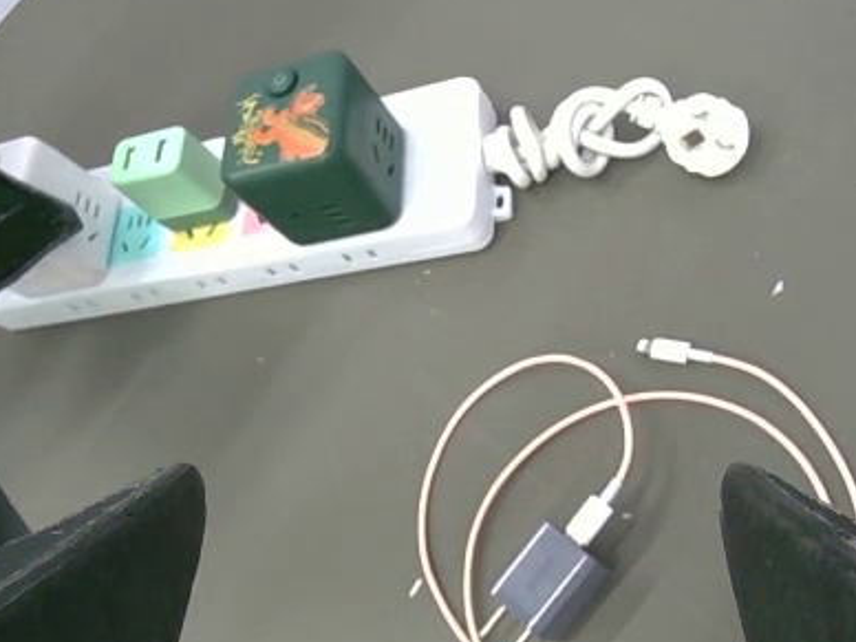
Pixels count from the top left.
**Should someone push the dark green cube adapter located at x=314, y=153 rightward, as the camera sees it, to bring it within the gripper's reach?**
yes

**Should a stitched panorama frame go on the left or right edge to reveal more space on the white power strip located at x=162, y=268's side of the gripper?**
left

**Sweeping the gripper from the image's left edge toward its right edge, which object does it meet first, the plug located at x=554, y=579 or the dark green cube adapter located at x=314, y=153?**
the dark green cube adapter

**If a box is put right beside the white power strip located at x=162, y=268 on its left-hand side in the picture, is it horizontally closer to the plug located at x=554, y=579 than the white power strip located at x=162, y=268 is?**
no

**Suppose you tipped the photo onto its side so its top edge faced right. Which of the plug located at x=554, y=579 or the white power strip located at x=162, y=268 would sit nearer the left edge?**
the plug

